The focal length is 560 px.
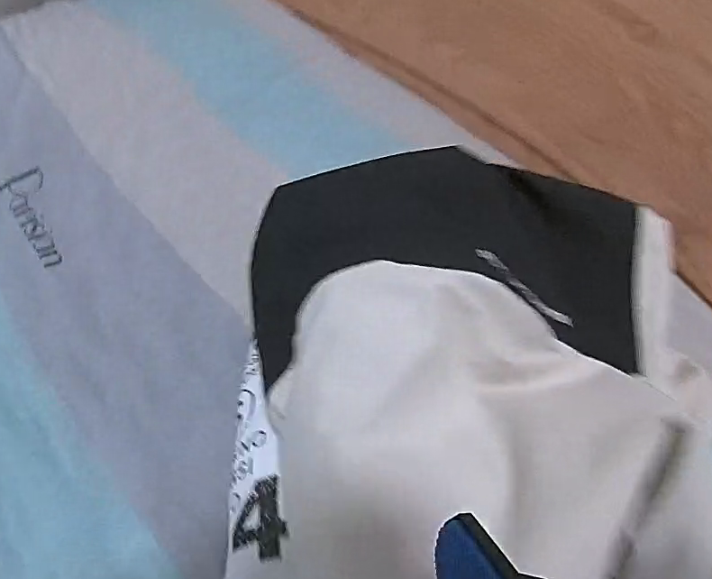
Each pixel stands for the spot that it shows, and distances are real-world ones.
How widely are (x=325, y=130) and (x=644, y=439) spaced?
517mm

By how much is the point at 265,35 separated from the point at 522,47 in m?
0.362

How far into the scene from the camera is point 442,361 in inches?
8.57

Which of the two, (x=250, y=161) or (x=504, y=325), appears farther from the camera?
(x=250, y=161)

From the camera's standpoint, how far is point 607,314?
32.1cm

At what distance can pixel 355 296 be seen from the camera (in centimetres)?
23.7

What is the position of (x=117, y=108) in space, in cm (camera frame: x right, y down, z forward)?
(-26.4, -22.1, 58.1)

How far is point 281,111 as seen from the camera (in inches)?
24.94

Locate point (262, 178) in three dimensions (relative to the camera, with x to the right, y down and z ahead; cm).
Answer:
(-8.9, -11.2, 54.2)

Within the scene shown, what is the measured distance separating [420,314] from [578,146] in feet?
1.572

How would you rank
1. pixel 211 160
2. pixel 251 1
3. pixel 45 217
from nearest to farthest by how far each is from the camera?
pixel 45 217
pixel 211 160
pixel 251 1

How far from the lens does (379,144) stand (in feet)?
2.054

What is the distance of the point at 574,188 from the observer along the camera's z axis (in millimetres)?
362

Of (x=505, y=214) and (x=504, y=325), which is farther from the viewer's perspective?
(x=505, y=214)

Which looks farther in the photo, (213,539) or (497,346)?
(213,539)

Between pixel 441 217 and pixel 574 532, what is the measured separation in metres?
0.187

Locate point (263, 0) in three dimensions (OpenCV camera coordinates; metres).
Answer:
(-0.119, -0.472, 0.803)

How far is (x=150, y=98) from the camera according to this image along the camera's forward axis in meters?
0.603

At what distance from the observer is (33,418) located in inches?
12.69

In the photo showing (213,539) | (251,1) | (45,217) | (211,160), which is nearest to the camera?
(213,539)

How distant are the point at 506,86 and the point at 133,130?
1.450ft

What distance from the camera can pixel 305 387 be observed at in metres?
0.219

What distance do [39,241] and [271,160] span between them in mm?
249
